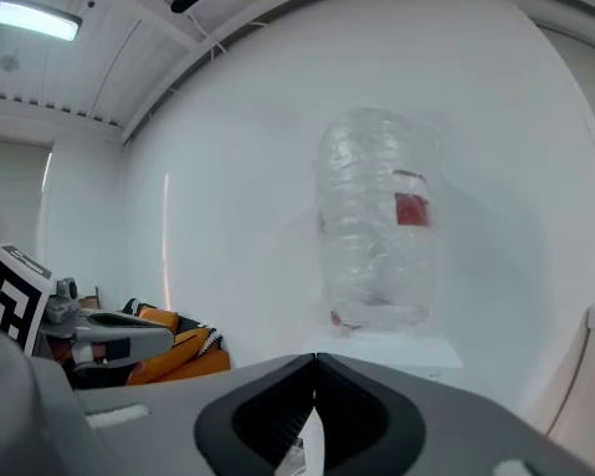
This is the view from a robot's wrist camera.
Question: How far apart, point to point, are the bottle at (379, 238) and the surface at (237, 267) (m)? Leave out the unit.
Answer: 0.745

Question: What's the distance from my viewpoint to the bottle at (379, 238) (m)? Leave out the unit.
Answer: 0.328

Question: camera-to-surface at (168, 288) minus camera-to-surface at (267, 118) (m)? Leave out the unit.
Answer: 0.373

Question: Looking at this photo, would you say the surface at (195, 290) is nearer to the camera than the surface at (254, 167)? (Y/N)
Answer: N

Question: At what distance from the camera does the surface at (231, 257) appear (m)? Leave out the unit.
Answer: 0.930

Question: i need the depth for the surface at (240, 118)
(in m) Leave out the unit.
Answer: 0.993

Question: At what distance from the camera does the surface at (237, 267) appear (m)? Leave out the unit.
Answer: 0.905

